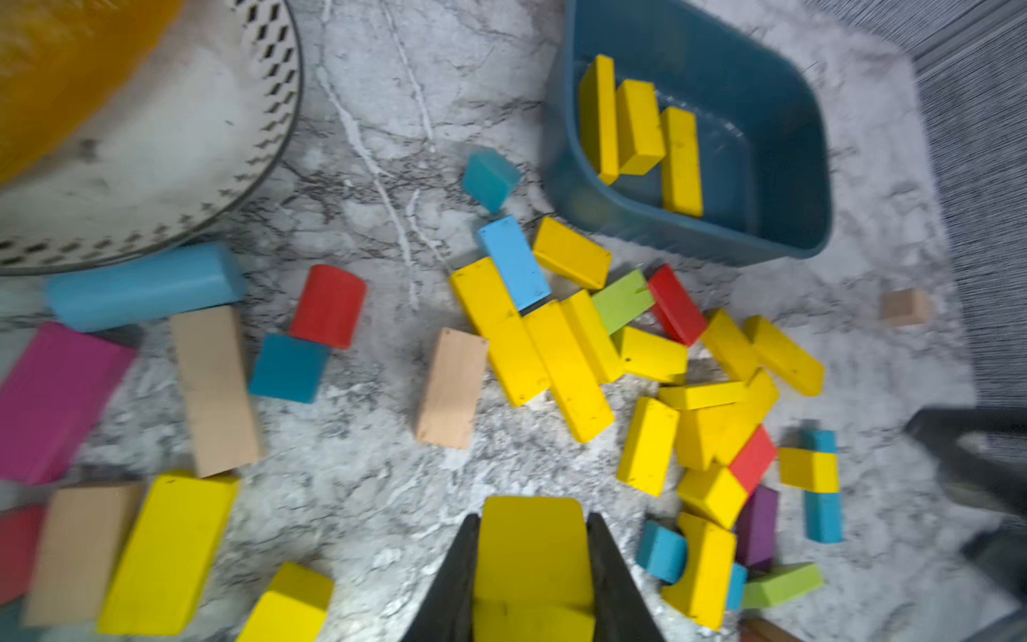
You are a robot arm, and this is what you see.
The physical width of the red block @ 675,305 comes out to 3.1 cm.
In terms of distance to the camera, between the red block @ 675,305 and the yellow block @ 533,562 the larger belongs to the red block.
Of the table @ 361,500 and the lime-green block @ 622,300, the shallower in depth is the table.
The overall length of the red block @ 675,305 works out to 6.0 cm.
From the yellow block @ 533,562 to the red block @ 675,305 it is 24.2 cm.
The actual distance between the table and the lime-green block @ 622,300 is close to 20.5 cm.
